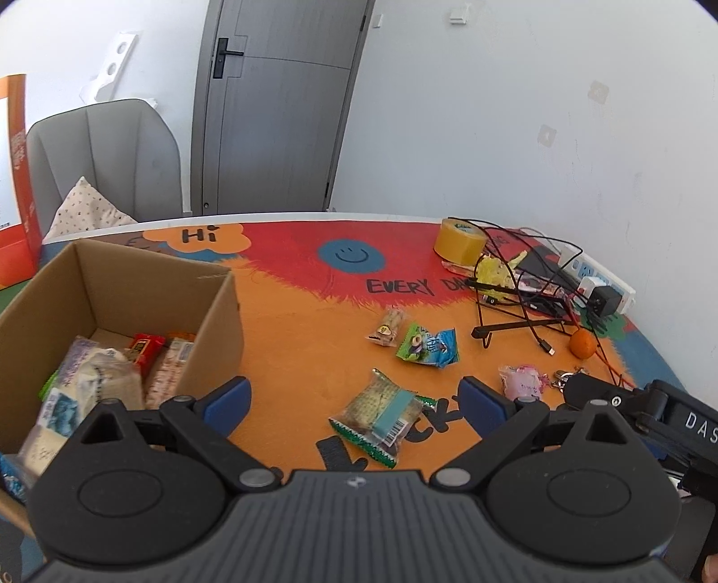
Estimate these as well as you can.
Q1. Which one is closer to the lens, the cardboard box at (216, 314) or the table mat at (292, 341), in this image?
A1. The cardboard box.

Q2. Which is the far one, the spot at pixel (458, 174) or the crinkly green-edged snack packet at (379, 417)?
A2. The spot at pixel (458, 174).

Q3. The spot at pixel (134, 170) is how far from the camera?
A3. Around 69.7 centimeters.

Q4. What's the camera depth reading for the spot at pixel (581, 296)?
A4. Around 45.5 centimeters.

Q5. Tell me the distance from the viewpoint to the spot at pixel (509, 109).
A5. Around 77.9 centimeters.

